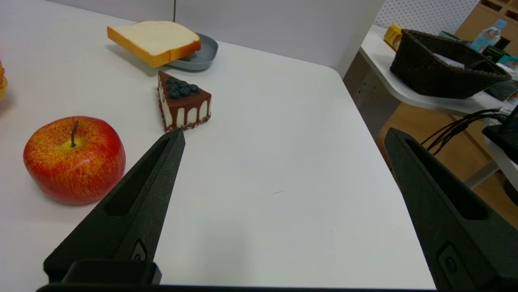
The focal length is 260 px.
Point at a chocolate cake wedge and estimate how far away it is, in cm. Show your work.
Pixel: (182, 101)
Edge pixels: (182, 80), (188, 128)
Apparent size = √((188 − 182)² + (128 − 80)²) = 48 px
True size ≈ 6.6 cm
Distance from the camera = focal length × true size ÷ apparent size = 260 × 6.6 ÷ 48 = 35.8 cm
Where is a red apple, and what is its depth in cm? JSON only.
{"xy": [73, 159], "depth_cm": 21.9}
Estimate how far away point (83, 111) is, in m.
0.35
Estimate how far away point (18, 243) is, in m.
0.22
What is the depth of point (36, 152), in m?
0.22
